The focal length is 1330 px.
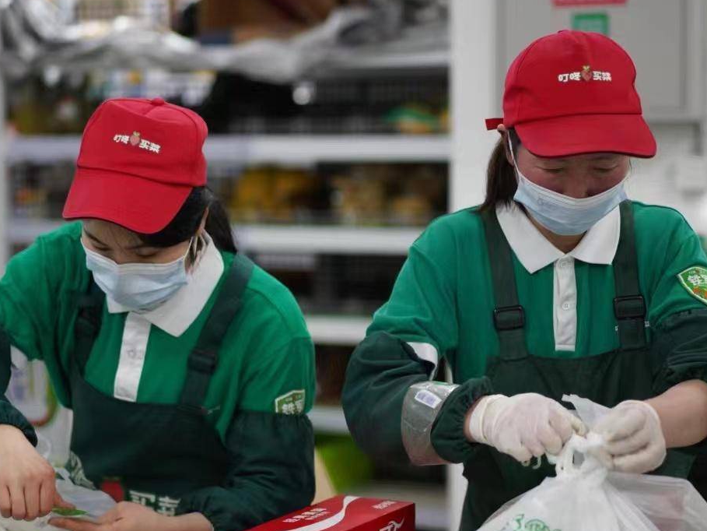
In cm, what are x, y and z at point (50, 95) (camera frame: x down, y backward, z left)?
(-72, -569, 129)

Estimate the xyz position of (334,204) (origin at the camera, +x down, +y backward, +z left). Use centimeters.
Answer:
(-24, -517, 8)

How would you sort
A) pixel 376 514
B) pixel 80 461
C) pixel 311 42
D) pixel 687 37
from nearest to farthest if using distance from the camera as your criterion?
pixel 376 514 → pixel 80 461 → pixel 687 37 → pixel 311 42

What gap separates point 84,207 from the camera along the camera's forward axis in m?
2.01

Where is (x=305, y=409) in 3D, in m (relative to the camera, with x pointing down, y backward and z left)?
(0.24, -2.18, 0.08)

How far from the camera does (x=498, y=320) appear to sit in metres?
2.02

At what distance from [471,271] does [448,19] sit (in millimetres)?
2902

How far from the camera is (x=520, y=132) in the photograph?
6.45ft

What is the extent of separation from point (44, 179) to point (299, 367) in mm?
3740

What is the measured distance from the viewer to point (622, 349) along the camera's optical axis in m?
2.04

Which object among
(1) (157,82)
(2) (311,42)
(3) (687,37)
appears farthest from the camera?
(1) (157,82)

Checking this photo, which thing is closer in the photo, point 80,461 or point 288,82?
point 80,461

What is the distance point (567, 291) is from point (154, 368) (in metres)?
0.68

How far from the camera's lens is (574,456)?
1752 millimetres

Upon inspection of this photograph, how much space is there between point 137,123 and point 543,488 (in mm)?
861

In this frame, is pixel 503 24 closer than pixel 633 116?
No

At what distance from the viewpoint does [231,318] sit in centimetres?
215

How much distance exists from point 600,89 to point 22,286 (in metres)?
1.00

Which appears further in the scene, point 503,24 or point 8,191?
point 8,191

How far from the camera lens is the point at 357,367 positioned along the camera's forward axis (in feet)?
6.48

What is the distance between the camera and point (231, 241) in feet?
7.60

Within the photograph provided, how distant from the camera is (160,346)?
2188 mm

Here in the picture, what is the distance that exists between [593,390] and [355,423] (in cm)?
38
